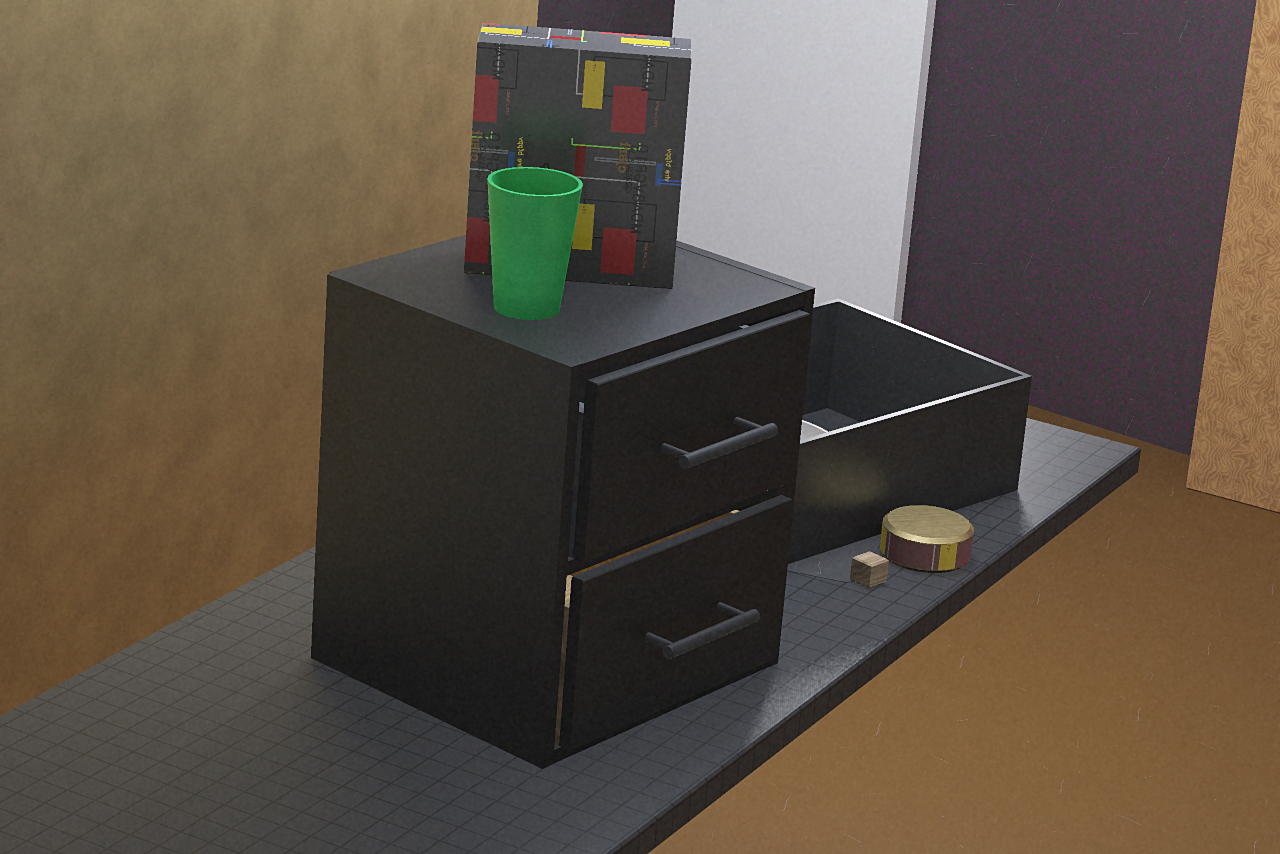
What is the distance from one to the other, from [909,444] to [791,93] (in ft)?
7.990

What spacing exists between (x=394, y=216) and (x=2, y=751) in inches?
40.29

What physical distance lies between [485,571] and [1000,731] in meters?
2.051

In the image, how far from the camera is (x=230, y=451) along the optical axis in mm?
3349

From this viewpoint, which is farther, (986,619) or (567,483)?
(986,619)

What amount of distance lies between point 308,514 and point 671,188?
0.925 m

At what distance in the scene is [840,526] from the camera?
10.265ft

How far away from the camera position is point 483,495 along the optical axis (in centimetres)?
265.0

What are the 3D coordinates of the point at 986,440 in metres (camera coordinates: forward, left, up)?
(3.244, -0.334, -0.013)

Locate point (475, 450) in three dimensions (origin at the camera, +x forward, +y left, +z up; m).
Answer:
(2.644, 0.129, -0.018)

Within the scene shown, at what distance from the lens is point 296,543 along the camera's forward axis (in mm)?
3501

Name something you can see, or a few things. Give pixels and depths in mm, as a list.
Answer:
- cup [531,238]: 2614 mm
- box [589,135]: 2694 mm

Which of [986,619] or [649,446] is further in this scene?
[986,619]

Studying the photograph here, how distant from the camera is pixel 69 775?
8.561ft

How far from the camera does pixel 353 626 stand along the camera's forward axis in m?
2.790

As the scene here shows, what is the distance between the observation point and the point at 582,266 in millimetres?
2734

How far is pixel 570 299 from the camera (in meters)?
2.699

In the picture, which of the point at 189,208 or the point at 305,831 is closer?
the point at 305,831
